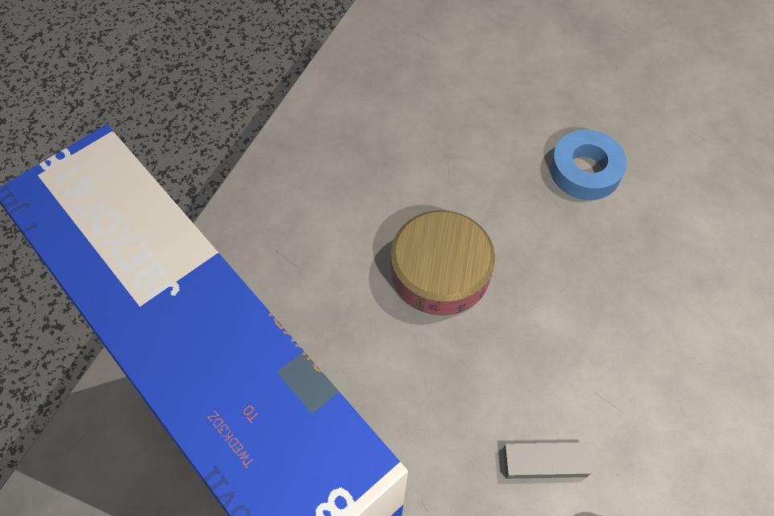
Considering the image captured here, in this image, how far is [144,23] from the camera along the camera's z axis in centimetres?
181.2

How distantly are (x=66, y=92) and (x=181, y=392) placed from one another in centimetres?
164.5

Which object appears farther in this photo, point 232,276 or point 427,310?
point 427,310

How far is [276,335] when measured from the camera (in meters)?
0.28

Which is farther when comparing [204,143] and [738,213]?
[204,143]

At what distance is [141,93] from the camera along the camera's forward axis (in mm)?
1703

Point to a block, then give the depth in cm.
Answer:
(547,460), 52.7 cm

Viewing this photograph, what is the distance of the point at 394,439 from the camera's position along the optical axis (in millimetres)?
546

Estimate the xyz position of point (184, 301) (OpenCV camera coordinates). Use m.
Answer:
(-0.082, 0.018, 0.290)

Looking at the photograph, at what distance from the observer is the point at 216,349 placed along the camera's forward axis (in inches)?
11.05

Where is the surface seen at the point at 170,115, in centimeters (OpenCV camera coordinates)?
(-50.3, -33.0, 167.1)

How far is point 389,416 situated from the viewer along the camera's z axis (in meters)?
0.55

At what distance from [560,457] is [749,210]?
0.30 meters

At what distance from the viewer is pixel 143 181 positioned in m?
0.32

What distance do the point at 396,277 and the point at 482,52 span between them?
289 mm

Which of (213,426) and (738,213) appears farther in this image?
(738,213)

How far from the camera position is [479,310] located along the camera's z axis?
1.961 ft

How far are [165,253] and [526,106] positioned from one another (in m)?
0.48
